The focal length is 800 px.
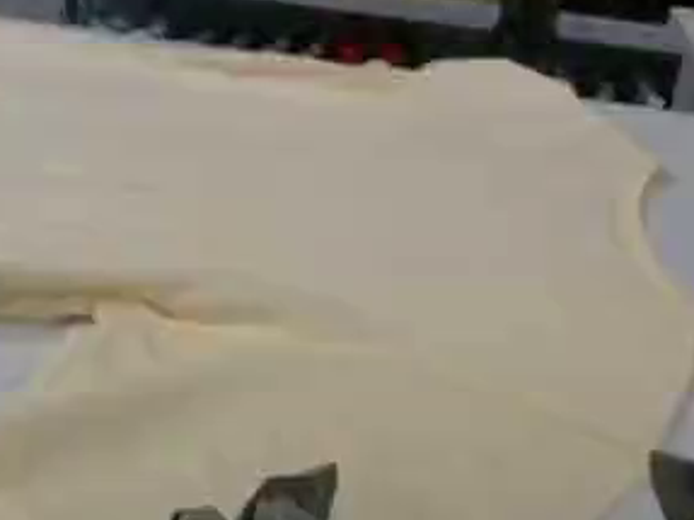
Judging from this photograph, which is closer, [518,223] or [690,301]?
[690,301]

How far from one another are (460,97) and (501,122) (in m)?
0.05

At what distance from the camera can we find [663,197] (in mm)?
492

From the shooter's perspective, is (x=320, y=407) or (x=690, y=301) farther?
(x=690, y=301)

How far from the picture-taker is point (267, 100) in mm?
601

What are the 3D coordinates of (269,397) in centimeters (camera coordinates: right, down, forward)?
(-2.7, 5.0, 29.8)

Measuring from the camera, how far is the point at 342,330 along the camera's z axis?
33.9cm

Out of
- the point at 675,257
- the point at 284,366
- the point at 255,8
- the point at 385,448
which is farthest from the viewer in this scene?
the point at 255,8

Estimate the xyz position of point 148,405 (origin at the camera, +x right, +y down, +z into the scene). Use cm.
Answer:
(-6.8, 5.1, 29.1)

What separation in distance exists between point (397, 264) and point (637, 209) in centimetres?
17.2

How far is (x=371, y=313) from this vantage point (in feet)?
1.15

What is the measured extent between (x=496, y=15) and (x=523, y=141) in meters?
0.87

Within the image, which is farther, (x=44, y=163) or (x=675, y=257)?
(x=44, y=163)

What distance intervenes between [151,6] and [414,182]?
1.36m

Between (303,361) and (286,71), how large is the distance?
0.39 m

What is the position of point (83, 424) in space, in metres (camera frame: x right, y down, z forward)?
(-0.086, 0.055, 0.280)

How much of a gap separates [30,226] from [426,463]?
0.784ft

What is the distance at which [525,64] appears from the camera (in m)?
1.31

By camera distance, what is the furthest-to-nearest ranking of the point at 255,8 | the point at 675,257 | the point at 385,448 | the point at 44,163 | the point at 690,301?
1. the point at 255,8
2. the point at 44,163
3. the point at 675,257
4. the point at 690,301
5. the point at 385,448

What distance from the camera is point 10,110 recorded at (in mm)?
550

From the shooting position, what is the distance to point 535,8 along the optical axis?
126.0 cm

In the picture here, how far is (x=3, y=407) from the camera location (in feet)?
0.95

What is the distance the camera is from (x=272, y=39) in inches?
64.72
